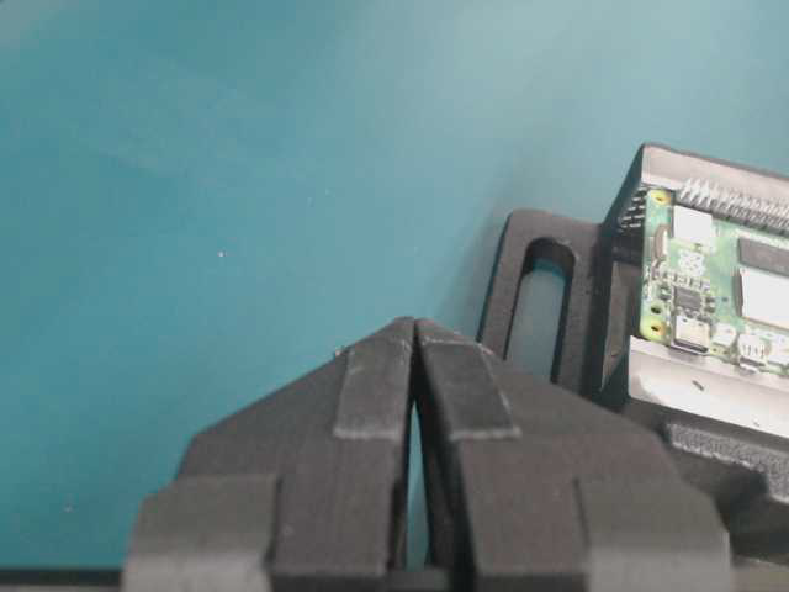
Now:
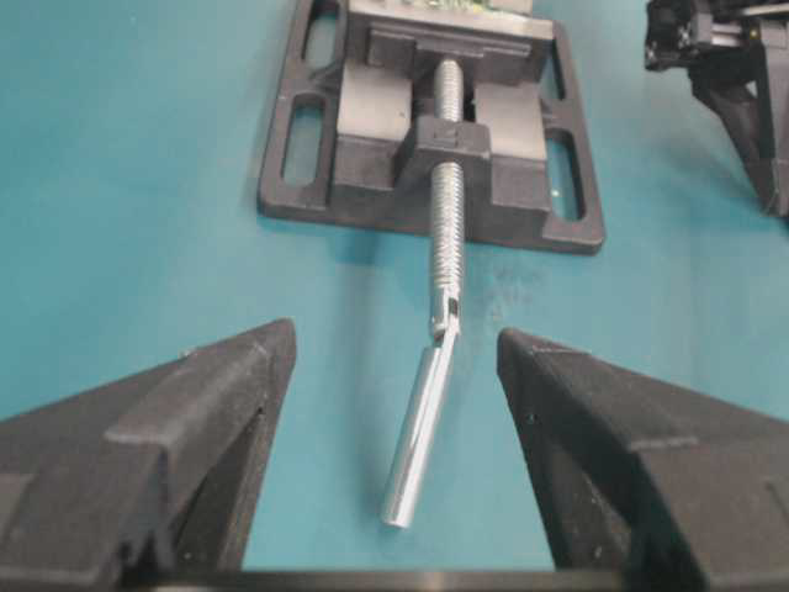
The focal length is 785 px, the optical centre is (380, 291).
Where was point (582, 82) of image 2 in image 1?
out of view
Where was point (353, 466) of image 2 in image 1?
out of view
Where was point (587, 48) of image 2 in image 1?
out of view
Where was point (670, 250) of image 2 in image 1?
out of view
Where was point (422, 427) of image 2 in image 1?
out of view
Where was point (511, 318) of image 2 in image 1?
out of view
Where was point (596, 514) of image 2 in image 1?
on the gripper
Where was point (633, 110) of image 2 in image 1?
out of view
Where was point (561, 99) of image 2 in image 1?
out of view
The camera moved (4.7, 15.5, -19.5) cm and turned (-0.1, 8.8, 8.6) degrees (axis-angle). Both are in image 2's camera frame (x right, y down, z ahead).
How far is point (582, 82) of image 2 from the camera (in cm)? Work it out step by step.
Same point in image 1: out of view, so can't triangulate
Depth ≈ 45.0 cm
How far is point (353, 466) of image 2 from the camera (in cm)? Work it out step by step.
Same point in image 1: out of view, so can't triangulate
Depth ≈ 27.8 cm
